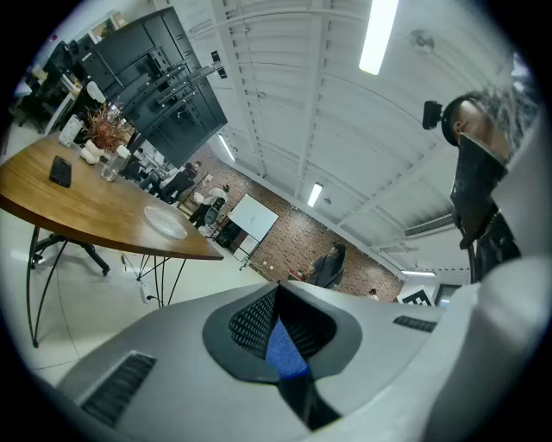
* **farther target (point (345,180), point (272,248)):** point (272,248)
* **measured depth of point (367,167):** 1.86 meters
* **depth to point (180,293):** 1.15 meters
* **point (195,212) depth estimate:** 2.99 meters
* **point (191,154) farther than point (350,304) by:** 0.93 meters
